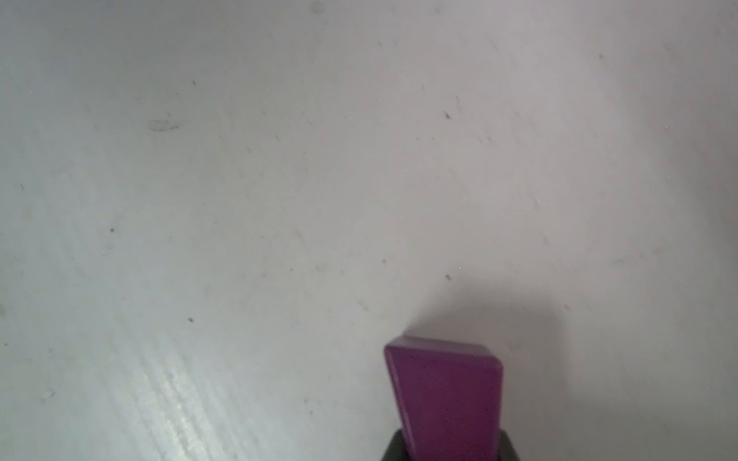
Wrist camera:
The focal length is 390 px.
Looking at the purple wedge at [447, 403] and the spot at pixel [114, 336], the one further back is the spot at pixel [114, 336].
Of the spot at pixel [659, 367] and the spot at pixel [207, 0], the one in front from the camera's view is the spot at pixel [659, 367].
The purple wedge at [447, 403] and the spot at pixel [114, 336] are 0.10 m apart.
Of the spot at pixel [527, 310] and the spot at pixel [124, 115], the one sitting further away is the spot at pixel [124, 115].
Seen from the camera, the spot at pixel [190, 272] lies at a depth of 0.12 m.
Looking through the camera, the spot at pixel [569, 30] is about 0.12 m away.
